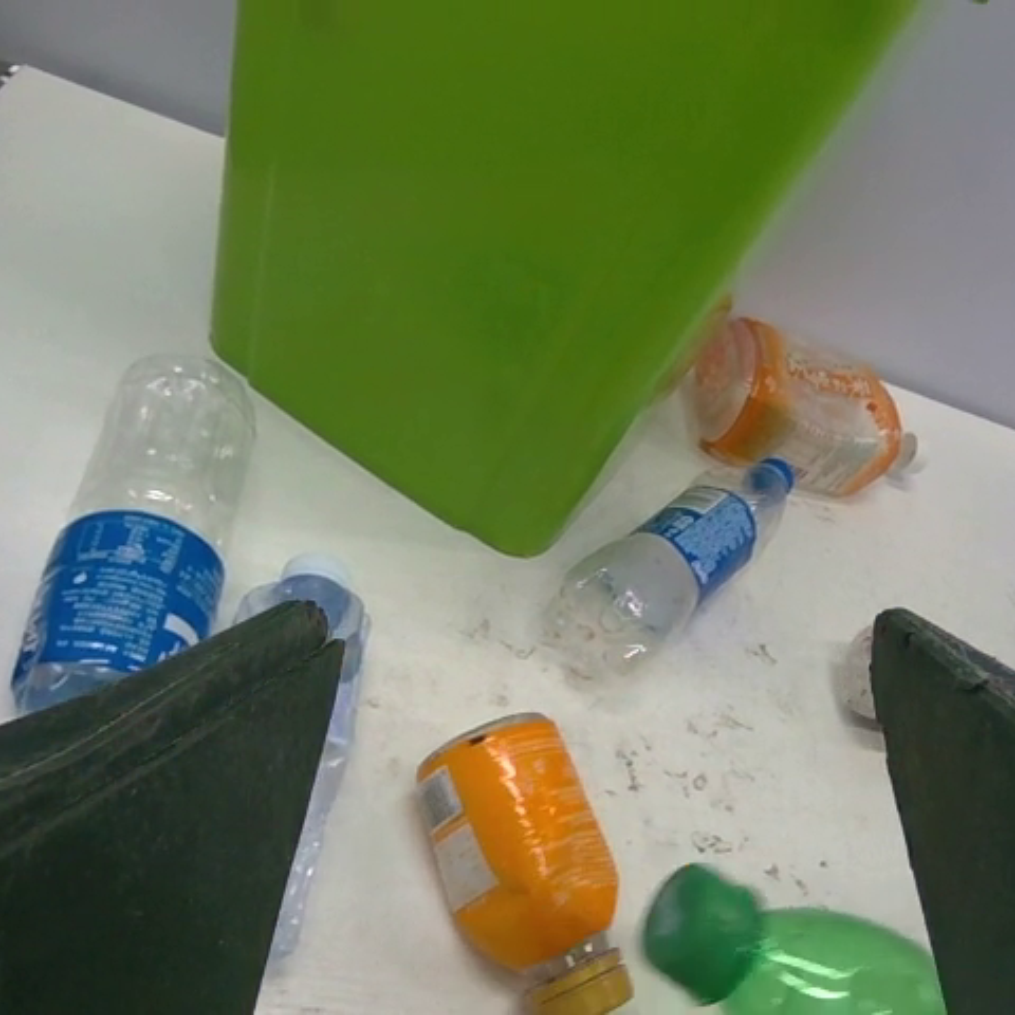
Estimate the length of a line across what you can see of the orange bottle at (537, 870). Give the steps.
Actual size ≈ 6.6 cm
Endpoints: (446, 901), (606, 847)
Apparent size = √((606 − 446)² + (901 − 847)²) = 169 px
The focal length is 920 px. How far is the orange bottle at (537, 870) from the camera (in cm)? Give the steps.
Distance = focal length × actual size / apparent size = 920 × 6.6 / 169 = 35.9 cm
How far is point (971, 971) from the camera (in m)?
0.104
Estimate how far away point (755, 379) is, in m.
0.615
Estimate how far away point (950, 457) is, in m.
0.806
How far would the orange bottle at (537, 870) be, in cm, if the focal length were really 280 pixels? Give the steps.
Distance = focal length × actual size / apparent size = 280 × 6.6 / 169 = 10.9 cm
